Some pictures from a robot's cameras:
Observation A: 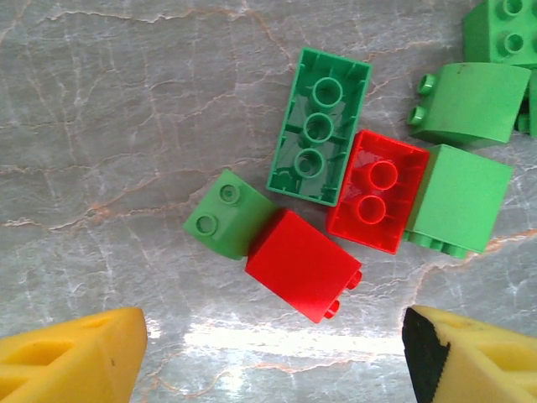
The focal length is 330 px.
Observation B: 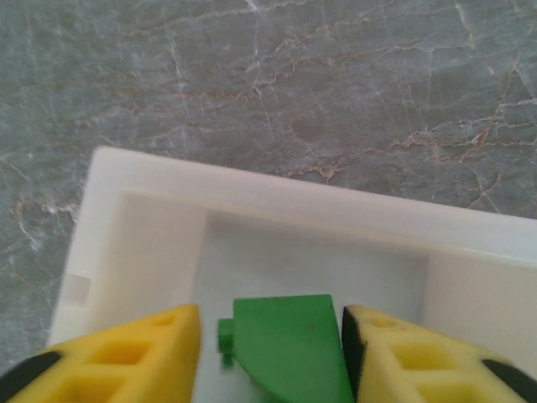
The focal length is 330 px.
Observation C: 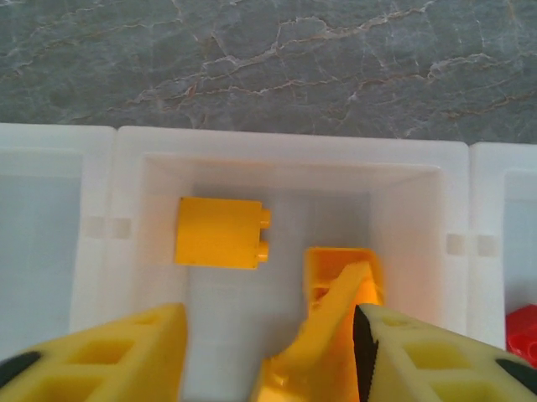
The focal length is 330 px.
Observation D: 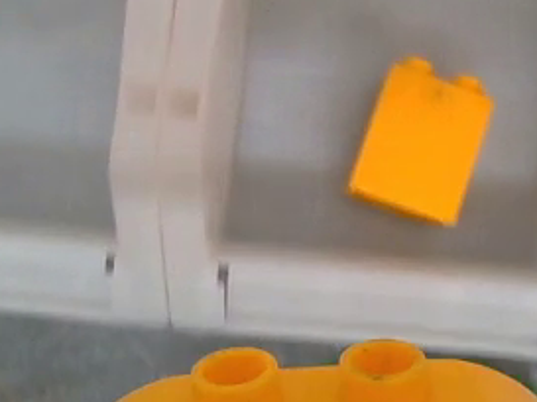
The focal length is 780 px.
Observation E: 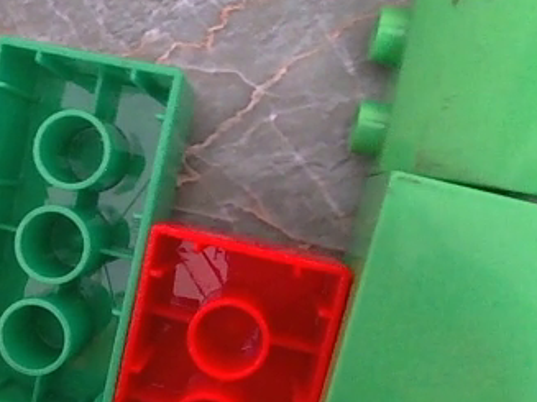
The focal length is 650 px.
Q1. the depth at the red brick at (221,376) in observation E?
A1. 10.0 cm.

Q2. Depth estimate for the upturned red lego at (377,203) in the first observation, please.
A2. 14.6 cm.

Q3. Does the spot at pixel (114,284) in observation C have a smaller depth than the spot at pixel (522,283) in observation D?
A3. Yes.

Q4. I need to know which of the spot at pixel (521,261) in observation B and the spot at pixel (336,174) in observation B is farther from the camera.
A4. The spot at pixel (336,174) in observation B.

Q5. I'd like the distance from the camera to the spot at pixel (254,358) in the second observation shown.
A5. 8.9 cm.

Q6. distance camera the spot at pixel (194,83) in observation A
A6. 16.5 cm.

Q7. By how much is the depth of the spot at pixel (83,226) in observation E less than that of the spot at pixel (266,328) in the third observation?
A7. 8.1 cm.

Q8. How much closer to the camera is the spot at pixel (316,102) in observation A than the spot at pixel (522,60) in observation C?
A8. 5.1 cm.

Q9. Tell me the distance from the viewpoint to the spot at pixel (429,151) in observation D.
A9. 21.6 cm.

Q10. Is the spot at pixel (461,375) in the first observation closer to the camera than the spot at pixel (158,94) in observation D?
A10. Yes.

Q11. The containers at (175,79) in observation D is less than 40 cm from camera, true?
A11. Yes.

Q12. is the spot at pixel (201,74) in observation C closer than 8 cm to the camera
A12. No.

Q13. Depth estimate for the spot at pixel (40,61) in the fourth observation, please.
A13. 25.5 cm.

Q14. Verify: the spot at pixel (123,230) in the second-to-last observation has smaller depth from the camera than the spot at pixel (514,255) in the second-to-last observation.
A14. Yes.

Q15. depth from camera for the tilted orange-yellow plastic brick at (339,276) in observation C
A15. 13.7 cm.

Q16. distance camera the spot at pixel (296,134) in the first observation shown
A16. 16.2 cm.

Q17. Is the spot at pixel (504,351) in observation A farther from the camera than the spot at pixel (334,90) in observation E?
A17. No.

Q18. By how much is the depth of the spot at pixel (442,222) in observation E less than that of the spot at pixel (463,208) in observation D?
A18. 14.9 cm.

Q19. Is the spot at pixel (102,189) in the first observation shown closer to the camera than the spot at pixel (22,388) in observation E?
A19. No.

